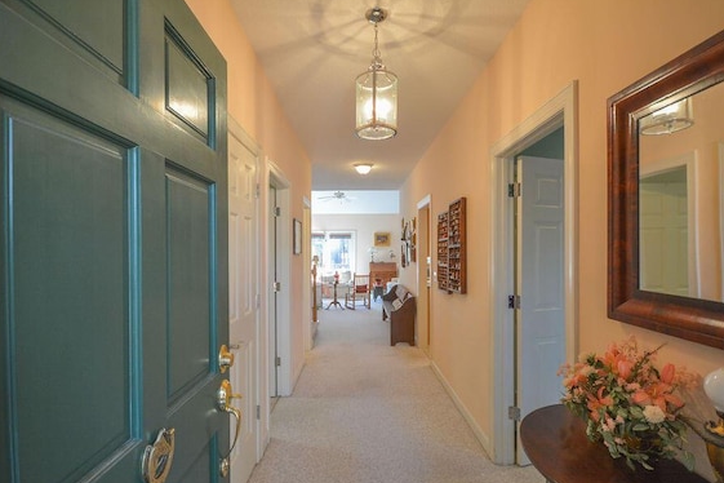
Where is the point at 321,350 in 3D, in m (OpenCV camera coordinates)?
(-0.56, 1.51, 5.06)

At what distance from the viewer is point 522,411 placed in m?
2.34

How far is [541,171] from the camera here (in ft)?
7.79

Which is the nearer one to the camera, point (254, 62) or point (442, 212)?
point (254, 62)

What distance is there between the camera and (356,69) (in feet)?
8.24

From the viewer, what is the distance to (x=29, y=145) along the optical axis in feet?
1.55

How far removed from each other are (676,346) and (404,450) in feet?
6.32

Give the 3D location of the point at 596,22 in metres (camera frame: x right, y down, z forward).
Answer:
(0.86, -0.81, 1.41)

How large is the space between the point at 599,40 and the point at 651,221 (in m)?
0.72

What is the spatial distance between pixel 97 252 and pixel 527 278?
2.29 metres

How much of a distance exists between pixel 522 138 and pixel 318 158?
10.4 feet

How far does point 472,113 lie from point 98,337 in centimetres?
277

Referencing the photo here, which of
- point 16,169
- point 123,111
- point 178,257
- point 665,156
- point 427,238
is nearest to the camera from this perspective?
point 16,169

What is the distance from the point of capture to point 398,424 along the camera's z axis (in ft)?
9.44

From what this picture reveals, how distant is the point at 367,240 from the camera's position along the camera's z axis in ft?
36.6

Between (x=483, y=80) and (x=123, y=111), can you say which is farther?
(x=483, y=80)

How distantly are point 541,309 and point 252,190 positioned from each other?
197 cm

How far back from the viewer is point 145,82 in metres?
0.71

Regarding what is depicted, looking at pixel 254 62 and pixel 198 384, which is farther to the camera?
pixel 254 62

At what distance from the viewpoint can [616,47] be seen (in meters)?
1.31

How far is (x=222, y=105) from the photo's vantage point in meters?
1.15

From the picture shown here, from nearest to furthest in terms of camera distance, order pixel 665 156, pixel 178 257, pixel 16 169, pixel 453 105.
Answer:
pixel 16 169 < pixel 178 257 < pixel 665 156 < pixel 453 105

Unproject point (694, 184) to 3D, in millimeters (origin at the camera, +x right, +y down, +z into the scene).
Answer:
(863, -148, 992)
